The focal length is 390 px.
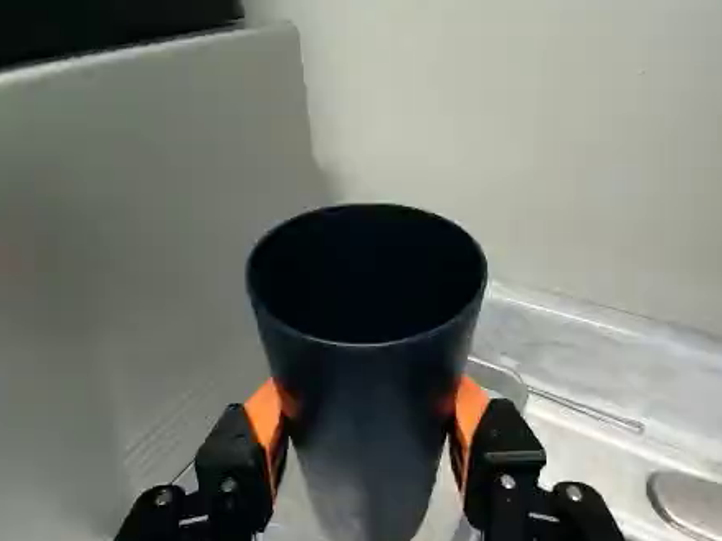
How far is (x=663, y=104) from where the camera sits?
0.927 ft

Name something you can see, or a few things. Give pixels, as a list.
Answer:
- cup [376, 428]

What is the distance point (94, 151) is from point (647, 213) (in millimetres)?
384

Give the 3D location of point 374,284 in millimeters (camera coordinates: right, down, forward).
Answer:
(6, 6, 168)

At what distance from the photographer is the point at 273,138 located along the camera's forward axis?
0.322m

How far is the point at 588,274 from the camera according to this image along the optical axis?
365 millimetres

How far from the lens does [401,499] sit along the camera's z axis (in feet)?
0.467

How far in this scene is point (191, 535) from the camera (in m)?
0.107

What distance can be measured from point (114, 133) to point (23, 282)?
0.294 feet

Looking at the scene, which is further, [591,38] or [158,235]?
[591,38]

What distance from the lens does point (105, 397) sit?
24.3 centimetres

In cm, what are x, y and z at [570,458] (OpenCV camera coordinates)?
(19.2, 17.3, 34.2)

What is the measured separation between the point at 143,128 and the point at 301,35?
0.229 metres

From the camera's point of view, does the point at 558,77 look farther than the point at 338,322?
Yes

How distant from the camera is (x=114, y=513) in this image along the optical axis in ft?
0.870

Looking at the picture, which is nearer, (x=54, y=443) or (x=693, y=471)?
(x=54, y=443)

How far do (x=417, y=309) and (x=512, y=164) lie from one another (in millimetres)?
246

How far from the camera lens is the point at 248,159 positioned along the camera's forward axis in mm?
305
